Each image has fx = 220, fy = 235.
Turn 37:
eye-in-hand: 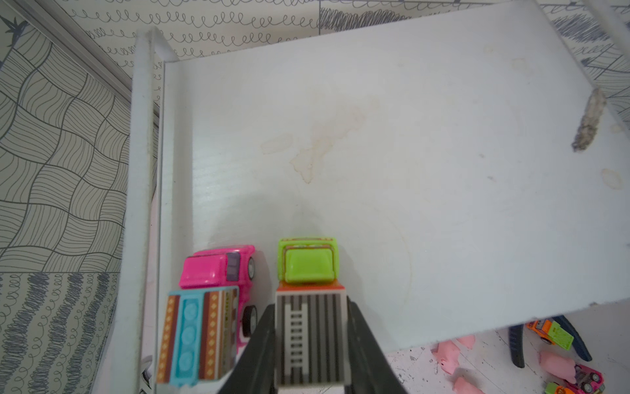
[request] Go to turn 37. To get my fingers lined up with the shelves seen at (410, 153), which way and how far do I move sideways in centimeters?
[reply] 6.2 centimetres to the right.
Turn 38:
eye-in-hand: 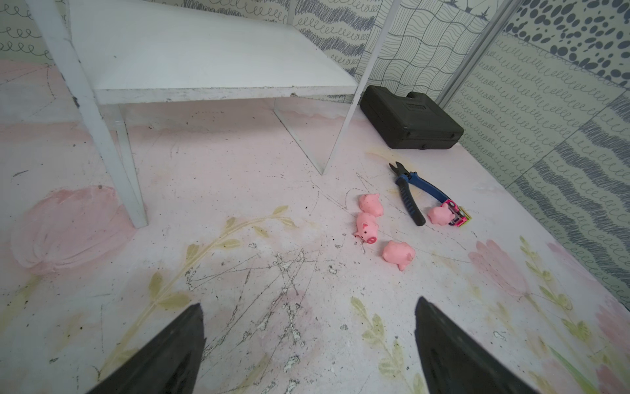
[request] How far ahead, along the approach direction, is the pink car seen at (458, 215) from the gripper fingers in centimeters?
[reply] About 29.1 centimetres.
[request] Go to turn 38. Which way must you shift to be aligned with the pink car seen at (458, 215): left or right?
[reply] Right.
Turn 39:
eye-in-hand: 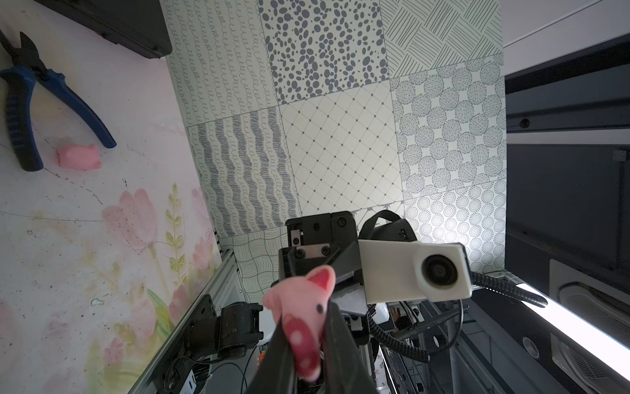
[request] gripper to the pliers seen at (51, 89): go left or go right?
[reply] Left.
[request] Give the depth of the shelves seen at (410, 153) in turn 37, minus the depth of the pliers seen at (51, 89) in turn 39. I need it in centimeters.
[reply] -14.6 centimetres.
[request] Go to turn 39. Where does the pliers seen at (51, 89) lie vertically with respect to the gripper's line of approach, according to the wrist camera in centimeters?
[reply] 7.0 centimetres up.
